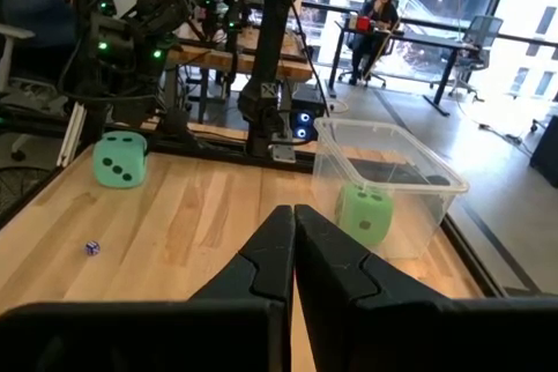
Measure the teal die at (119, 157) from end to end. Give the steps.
Actual size ≈ 10.3 cm
Edge pixels: (118, 187), (120, 131)
Size in the image = √((120 - 118)² + (187 - 131)²) = 56 px
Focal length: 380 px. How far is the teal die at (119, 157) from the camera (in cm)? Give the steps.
Depth = focal length × actual size / size in the image = 380 × 10.3 / 56 = 69.9 cm
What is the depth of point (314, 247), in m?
0.082
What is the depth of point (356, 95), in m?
4.432
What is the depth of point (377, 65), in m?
4.636
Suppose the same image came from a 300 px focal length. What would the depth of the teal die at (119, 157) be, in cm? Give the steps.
Depth = focal length × actual size / size in the image = 300 × 10.3 / 56 = 55.2 cm
